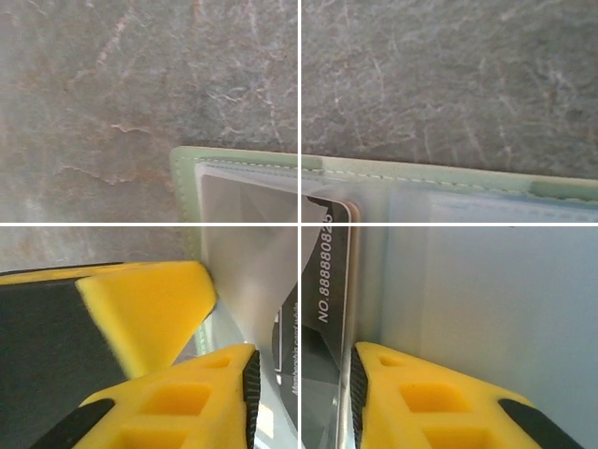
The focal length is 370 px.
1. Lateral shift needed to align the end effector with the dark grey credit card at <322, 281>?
0.2 in to the right
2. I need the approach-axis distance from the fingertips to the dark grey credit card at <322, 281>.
0.4 in
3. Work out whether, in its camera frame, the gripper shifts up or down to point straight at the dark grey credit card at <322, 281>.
up
